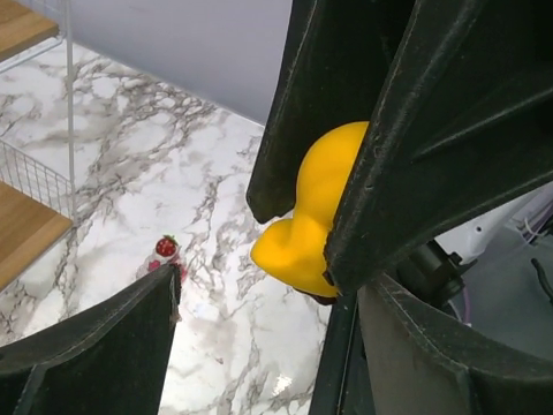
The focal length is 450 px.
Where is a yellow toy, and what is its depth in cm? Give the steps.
Pixel: (289, 249)
Opposite edges: (291, 286), (318, 140)
Size in pixels = √((318 - 291)² + (286 - 140)²) = 148 px
Actual size ≈ 4.3 cm
Depth = focal length · actual size / size in pixels = 450 · 4.3 / 148 = 13.1 cm
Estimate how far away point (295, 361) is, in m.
0.515
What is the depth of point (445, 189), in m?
0.118
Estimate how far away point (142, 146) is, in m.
0.649
